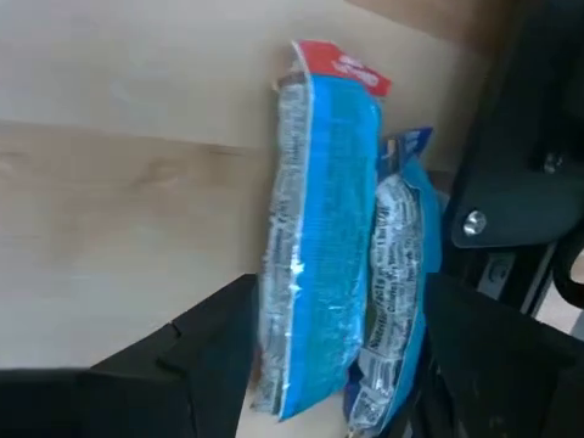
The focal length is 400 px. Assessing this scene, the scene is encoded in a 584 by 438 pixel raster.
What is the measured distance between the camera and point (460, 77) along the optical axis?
0.138m

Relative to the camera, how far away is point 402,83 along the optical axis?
0.422ft

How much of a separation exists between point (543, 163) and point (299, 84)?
0.329ft

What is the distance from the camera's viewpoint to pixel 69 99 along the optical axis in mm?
91

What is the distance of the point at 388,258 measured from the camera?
0.413ft

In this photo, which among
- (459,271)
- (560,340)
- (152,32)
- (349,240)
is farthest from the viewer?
(459,271)

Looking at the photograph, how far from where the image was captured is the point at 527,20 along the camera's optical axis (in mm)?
118

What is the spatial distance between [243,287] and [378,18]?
0.087 m

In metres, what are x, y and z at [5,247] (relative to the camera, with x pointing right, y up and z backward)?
(-0.069, -0.007, -0.097)

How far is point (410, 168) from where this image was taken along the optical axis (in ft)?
0.412

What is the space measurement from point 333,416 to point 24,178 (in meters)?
0.159

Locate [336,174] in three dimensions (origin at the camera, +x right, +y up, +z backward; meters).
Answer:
(0.012, 0.012, -0.107)

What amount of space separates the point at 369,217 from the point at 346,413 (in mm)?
92

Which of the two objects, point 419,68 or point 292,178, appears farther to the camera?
point 419,68

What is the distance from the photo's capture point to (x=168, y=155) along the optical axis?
105mm

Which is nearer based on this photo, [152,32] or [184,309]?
[152,32]

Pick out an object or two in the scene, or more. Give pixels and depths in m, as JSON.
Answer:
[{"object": "black frame rail", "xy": [523, 158], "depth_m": 0.137}]

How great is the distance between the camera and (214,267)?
12.5 centimetres
